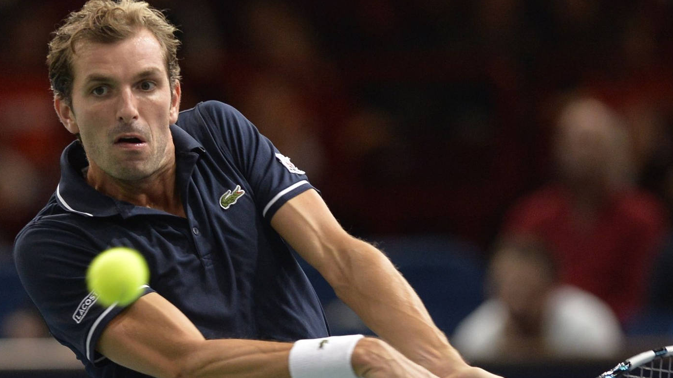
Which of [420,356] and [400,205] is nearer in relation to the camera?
[420,356]

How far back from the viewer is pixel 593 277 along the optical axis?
15212 mm

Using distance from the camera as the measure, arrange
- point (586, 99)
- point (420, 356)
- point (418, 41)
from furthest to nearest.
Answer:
point (418, 41) > point (586, 99) > point (420, 356)

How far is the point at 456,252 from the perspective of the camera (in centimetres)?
1710

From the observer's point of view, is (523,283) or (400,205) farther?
(400,205)

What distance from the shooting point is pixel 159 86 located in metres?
7.24

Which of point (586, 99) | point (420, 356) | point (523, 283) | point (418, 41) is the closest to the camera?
point (420, 356)

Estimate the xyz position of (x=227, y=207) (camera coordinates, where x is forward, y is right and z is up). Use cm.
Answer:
(738, -33, -6)

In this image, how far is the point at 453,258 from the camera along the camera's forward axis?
647 inches

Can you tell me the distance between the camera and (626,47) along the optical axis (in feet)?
67.8

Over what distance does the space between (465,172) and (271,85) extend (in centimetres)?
189

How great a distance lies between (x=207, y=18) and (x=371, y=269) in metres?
13.5

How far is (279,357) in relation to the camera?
6.39 m

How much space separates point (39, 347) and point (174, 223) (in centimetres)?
638

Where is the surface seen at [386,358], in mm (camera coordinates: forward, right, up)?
(6277, 132, -443)

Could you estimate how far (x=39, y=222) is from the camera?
23.5 feet

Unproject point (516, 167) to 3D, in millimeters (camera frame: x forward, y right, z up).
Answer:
(19736, 1481, 180)

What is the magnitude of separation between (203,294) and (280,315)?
328mm

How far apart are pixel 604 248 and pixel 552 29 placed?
19.4 ft

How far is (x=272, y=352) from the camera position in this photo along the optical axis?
6.44 meters

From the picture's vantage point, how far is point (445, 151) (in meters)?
19.6

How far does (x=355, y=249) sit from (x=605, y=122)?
307 inches

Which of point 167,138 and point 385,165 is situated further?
point 385,165
